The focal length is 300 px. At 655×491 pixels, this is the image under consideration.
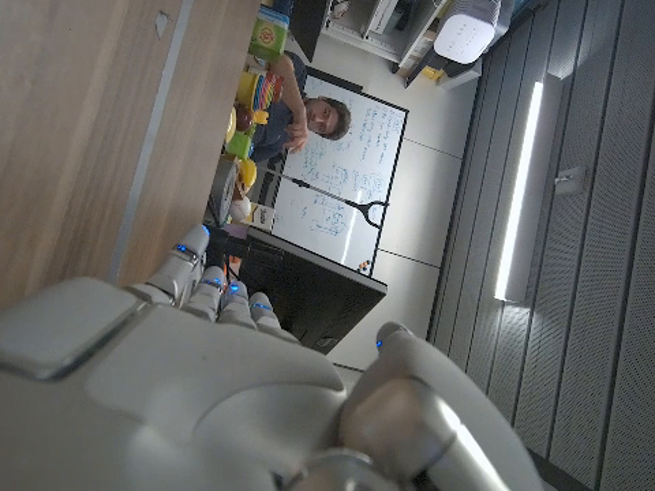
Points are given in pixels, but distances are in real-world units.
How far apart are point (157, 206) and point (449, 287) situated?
2293mm

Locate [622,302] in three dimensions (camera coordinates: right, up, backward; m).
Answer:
(1.175, -0.212, -1.302)

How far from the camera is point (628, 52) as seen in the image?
1.54 meters

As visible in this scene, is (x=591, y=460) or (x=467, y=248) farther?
(x=467, y=248)

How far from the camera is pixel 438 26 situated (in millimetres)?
1905

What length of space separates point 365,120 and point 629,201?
4.543 ft

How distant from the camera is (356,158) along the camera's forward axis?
208.3cm

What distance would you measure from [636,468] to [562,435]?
0.819 ft

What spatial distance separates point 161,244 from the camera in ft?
1.07

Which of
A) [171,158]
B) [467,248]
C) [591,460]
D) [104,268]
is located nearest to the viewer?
[104,268]

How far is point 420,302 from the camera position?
94.74 inches

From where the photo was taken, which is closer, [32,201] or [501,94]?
[32,201]

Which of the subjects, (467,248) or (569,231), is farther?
(467,248)

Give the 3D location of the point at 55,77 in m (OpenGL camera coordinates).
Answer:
(-0.127, 0.072, -0.133)

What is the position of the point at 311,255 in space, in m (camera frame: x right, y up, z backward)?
(-0.041, -0.024, -0.730)

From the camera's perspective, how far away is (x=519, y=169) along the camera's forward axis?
71.02 inches

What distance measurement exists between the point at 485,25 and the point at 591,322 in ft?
4.88

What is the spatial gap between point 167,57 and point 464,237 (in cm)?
232.2

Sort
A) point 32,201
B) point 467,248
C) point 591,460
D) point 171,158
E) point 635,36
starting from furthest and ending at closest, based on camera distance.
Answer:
point 467,248 > point 635,36 > point 591,460 > point 171,158 > point 32,201

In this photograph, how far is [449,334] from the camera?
216.6 centimetres

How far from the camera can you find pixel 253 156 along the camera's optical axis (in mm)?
1629

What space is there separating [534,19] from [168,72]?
106.96 inches

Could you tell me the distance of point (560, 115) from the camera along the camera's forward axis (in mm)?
1782
